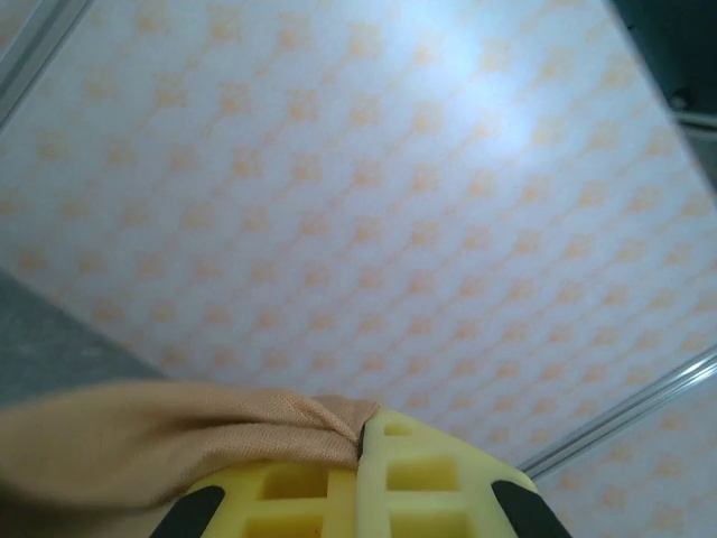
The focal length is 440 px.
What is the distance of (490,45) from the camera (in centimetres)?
62.1

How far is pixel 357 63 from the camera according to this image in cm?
61.9

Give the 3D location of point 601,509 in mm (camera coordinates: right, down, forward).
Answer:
(501, 483, 881)

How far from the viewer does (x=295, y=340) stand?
0.829 m

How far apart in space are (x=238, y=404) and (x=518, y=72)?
69.4 centimetres

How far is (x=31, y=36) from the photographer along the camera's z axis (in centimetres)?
54.8

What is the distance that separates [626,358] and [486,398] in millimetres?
296

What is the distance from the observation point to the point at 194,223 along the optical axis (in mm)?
713

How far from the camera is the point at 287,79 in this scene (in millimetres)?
622

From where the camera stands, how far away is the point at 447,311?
82.3 cm

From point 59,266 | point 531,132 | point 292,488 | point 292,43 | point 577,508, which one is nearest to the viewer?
point 292,488

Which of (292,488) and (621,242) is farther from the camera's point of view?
(621,242)

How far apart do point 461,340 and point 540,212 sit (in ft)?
0.922

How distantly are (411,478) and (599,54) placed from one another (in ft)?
2.475

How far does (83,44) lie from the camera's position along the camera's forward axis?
0.586 m

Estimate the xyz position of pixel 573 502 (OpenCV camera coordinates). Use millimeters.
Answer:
(468, 494, 927)

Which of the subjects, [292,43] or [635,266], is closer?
[292,43]

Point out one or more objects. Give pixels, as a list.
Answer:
- tan cloth [168, 438]
